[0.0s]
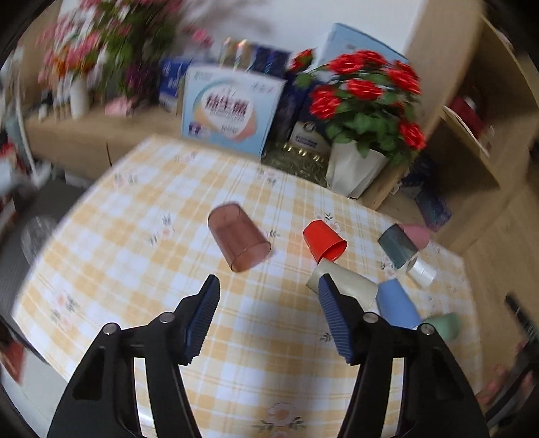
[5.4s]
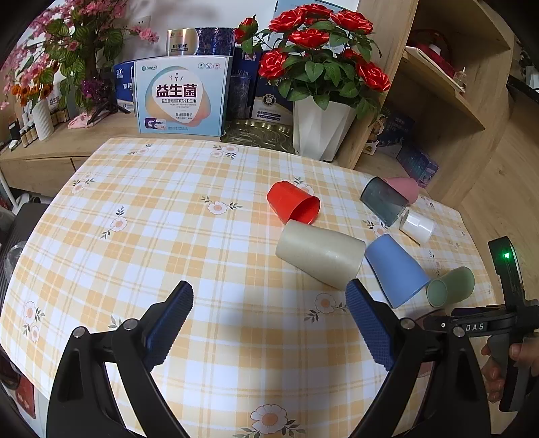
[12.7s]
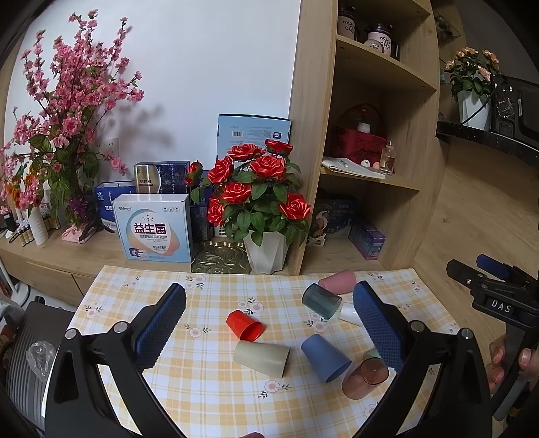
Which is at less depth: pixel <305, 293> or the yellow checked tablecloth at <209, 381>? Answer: The yellow checked tablecloth at <209, 381>
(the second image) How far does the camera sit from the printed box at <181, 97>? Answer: Approximately 0.45 meters
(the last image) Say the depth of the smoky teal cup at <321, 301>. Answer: Approximately 0.50 meters
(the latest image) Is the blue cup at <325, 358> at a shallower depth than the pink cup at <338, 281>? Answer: Yes
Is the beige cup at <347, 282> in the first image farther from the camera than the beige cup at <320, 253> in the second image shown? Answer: Yes
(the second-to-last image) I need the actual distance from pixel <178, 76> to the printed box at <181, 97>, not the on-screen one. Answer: Approximately 0.06 meters
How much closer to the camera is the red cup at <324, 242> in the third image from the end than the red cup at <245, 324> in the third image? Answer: 0.07 meters
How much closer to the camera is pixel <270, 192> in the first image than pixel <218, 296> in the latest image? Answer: 0.08 meters
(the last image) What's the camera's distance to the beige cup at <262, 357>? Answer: Approximately 0.34 meters
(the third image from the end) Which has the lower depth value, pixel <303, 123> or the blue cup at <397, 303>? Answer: The blue cup at <397, 303>
